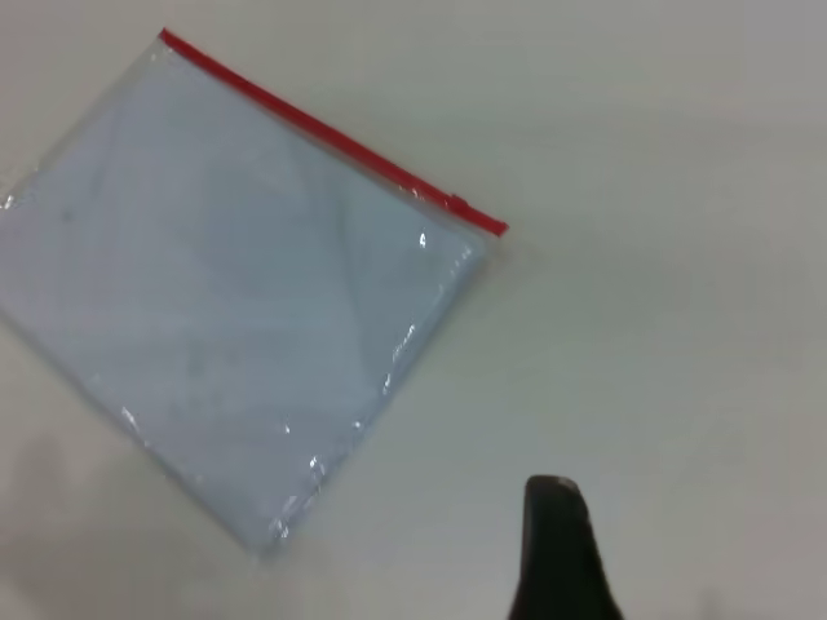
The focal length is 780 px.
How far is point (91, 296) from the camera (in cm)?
52.2
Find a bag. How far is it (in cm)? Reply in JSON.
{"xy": [233, 323], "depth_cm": 49.5}
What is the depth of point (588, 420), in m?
0.430
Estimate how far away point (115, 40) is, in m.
0.601
